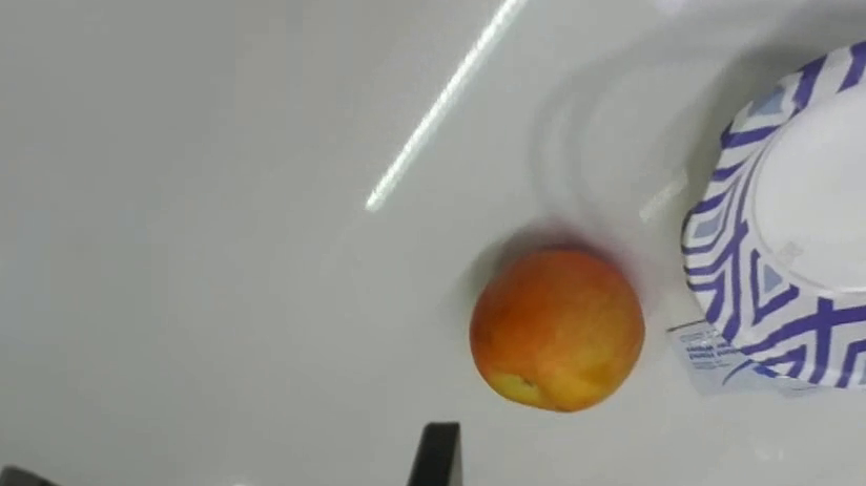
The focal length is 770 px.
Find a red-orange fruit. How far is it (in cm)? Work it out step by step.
Location: (559, 329)
Edge pixels: (473, 310), (642, 344)
Span in pixels = sqrt((642 - 473)**2 + (344 - 310)**2) = 172 px
Physical span ~ 7.9 cm
Depth = focal length * physical span / span in pixels = 770 * 7.9 / 172 = 35.4 cm
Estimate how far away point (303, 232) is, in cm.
38.5
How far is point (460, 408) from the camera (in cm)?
46.6
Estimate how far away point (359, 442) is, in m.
0.512
